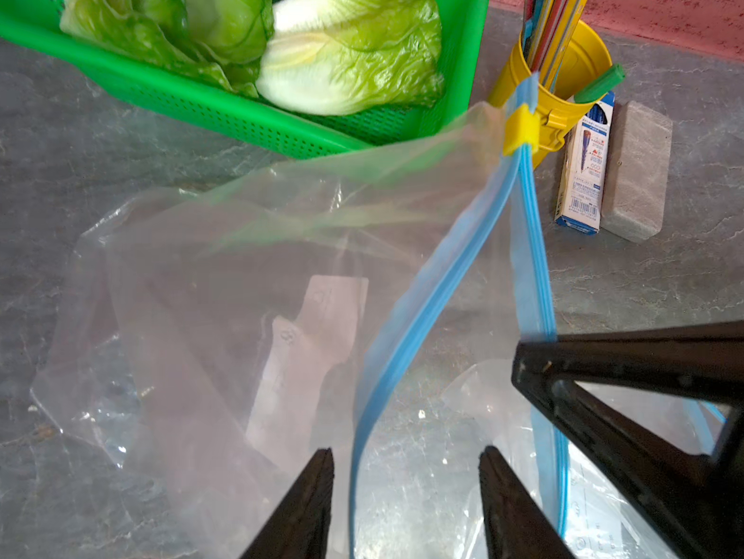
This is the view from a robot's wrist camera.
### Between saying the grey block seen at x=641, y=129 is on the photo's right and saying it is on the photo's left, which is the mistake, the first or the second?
the second

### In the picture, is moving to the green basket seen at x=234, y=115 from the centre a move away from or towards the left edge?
towards

